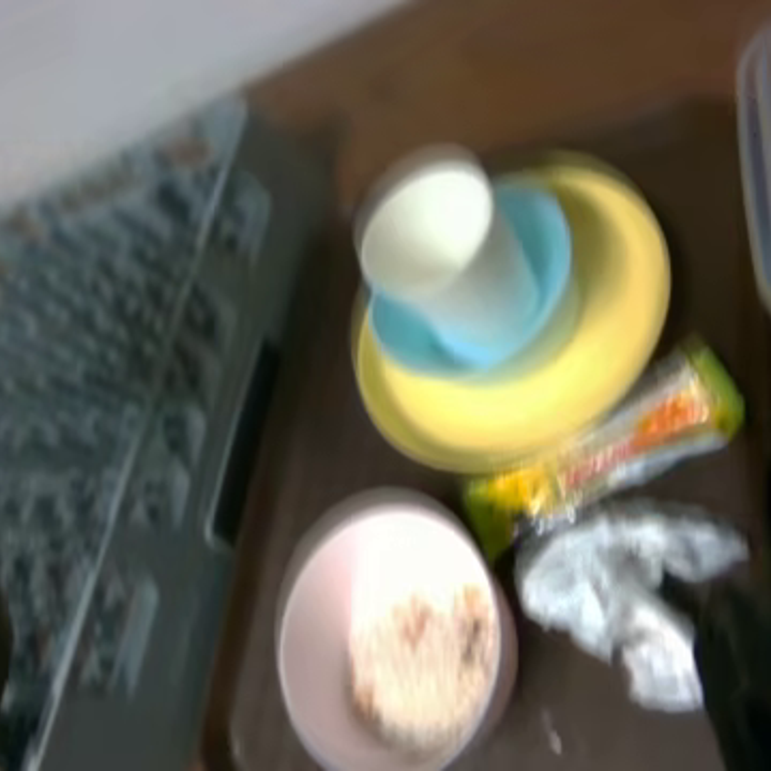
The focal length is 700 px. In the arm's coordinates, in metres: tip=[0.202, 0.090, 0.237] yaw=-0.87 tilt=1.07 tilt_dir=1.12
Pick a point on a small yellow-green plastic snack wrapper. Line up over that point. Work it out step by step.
Small yellow-green plastic snack wrapper: at (677, 418)
Spot straight below the gripper: (724, 719)
Error right in the picture ≈ 0.011 m (measured in the arm's xy plane; from this camera angle, the point appears left of the landing spot)
Error up in the picture ≈ 0.120 m
Picture right, in the arm's axes = (cos(yaw), sin(yaw)) = (cos(-0.87), sin(-0.87)) = (0.645, -0.764)
Picture up, in the arm's axes = (-sin(yaw), cos(yaw)) = (0.764, 0.645)
Move = error right · picture right + error up · picture up = 0.011 · (0.645, -0.764) + 0.120 · (0.764, 0.645) = (0.099, 0.069) m
New position = tip + move = (0.202, 0.090) + (0.099, 0.069) = (0.301, 0.159) m
Distance to move = √(0.099² + 0.069²) = 0.121 m
Lined up to begin with (within 0.02 m)? 0.121 ≥ 0.02, so no
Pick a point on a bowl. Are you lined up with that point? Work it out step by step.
Bowl: at (386, 549)
Spot straight below the gripper: (724, 719)
Error right in the picture ≈ -0.133 m
Error up in the picture ≈ 0.081 m
Picture right, in the arm's axes = (cos(yaw), sin(yaw)) = (cos(-0.87), sin(-0.87)) = (0.645, -0.764)
Picture up, in the arm's axes = (-sin(yaw), cos(yaw)) = (0.764, 0.645)
Move = error right · picture right + error up · picture up = -0.133 · (0.645, -0.764) + 0.081 · (0.764, 0.645) = (-0.024, 0.154) m
New position = tip + move = (0.202, 0.090) + (-0.024, 0.154) = (0.178, 0.244) m
Distance to move = √((-0.024)² + 0.154²) = 0.156 m
Lined up (within 0.02 m)? 0.156 ≥ 0.02, so no
